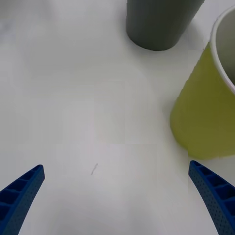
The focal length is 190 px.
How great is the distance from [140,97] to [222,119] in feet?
0.72

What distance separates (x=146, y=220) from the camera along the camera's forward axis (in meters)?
0.35

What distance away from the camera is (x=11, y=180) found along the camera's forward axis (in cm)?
33.9

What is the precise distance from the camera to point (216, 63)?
22.1 centimetres

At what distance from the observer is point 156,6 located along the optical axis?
1.245 feet

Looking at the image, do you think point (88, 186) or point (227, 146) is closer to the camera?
point (227, 146)

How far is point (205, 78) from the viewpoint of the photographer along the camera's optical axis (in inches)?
9.95

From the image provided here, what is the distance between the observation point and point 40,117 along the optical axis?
1.289 feet

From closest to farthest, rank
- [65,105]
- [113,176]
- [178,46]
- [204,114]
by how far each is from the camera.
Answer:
[204,114], [113,176], [65,105], [178,46]

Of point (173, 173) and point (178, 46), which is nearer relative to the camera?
point (173, 173)

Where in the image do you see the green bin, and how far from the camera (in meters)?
(200, 117), 0.296 meters

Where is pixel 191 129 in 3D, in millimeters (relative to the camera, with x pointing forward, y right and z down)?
(344, 131, 22)

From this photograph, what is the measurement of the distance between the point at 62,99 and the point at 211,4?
55.4cm

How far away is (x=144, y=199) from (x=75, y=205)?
0.415ft

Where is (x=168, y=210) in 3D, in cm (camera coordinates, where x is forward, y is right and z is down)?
(36.3, 9.5, 17.5)

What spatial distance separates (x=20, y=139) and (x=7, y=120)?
0.05 m

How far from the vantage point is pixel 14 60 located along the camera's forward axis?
435 millimetres

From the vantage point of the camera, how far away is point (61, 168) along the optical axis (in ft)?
1.19
